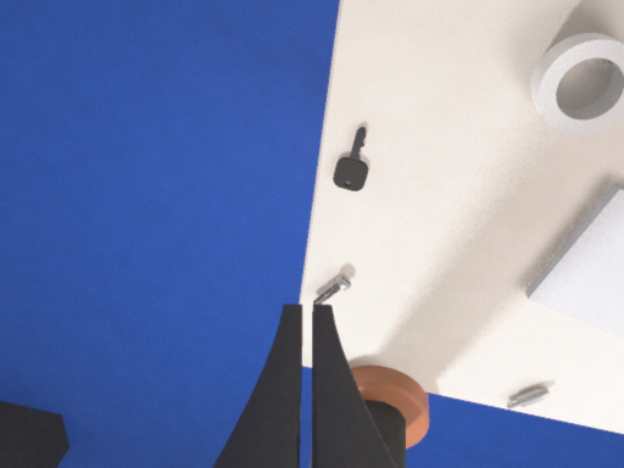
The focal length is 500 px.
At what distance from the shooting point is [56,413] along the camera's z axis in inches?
82.05

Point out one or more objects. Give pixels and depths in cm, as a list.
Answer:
- plug (529, 397): 38.9 cm
- bolt (334, 289): 36.6 cm
- key (352, 166): 31.7 cm

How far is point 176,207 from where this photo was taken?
1440 mm

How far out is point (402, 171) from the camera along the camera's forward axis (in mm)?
317

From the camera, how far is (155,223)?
1483 mm

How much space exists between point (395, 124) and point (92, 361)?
188.1 centimetres

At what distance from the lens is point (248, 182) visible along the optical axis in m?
1.36

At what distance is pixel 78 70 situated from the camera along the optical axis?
4.160 ft

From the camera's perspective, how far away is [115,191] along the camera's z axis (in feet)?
4.75

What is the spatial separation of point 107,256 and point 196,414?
29.68 inches

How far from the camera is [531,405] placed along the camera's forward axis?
1.326 ft

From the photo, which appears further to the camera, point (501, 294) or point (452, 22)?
point (501, 294)

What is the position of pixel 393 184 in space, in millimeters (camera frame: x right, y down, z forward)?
(53, -32, 323)

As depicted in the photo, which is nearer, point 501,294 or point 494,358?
point 501,294

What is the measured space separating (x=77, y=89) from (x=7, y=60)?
0.19 metres

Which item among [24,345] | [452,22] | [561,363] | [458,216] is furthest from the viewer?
[24,345]

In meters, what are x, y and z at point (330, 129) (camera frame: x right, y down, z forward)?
(0.012, -0.065, 0.310)

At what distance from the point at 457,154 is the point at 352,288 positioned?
127 mm
